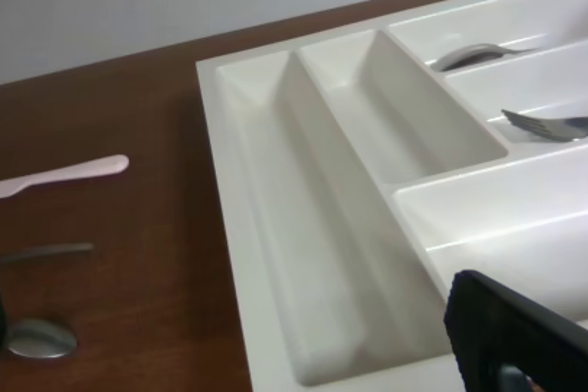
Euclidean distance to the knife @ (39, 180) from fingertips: 36.9 cm
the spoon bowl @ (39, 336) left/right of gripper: Left
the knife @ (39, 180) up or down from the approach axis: Down
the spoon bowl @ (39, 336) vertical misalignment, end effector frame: 16.2 cm down
